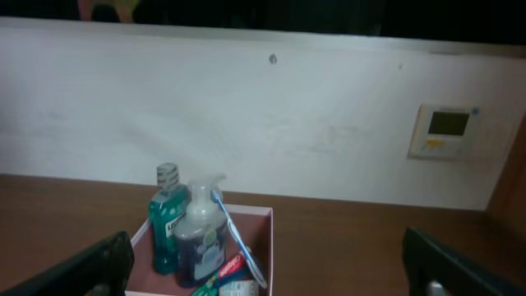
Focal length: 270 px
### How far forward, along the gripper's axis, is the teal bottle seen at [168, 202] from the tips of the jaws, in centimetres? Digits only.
24.4

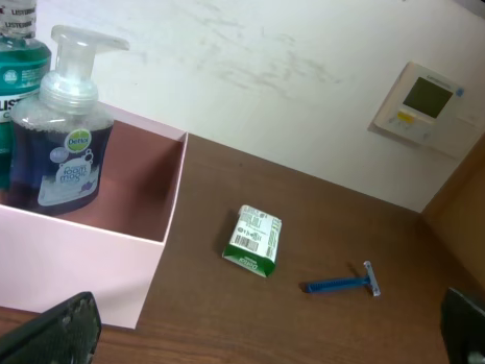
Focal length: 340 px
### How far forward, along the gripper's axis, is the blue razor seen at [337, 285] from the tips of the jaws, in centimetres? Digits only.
24.6

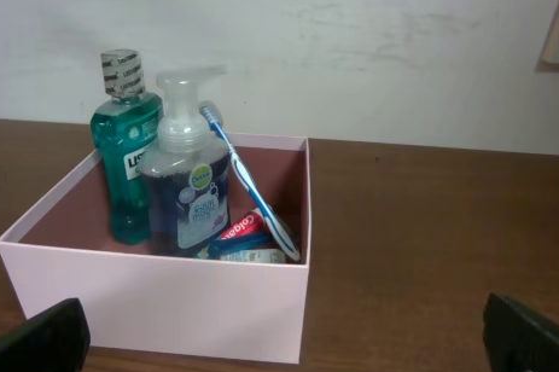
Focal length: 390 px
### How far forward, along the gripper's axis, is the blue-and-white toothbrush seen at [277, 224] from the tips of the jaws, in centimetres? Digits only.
23.1

